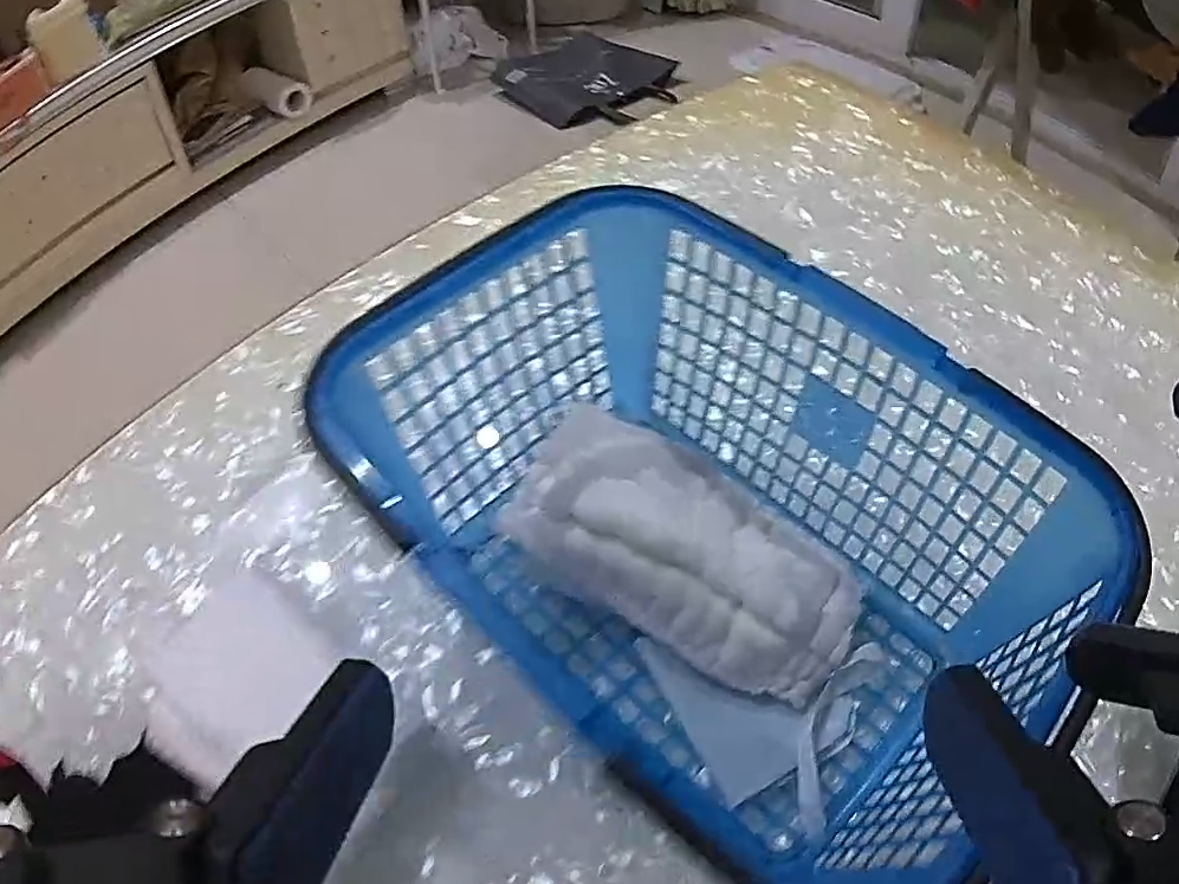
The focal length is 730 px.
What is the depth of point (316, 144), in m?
1.393
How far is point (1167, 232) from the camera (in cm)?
137.8
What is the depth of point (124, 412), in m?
0.962
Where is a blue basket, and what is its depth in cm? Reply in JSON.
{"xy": [986, 534], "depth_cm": 26.2}
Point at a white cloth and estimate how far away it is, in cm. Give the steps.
Pixel: (626, 518)
Edges: (531, 463), (847, 650)
Size in pixels = sqrt((847 - 531)^2 + (650 - 463)^2) = 367 px
Actual size ≈ 15.7 cm
Distance from the camera = focal length * actual size / size in pixels = 730 * 15.7 / 367 = 31.2 cm
